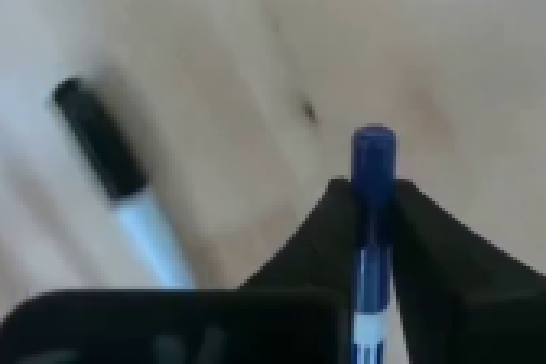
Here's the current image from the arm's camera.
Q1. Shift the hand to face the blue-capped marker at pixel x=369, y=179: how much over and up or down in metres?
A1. To point right at the blue-capped marker at pixel x=369, y=179, I need to shift 0.001 meters left and 0.007 meters up.

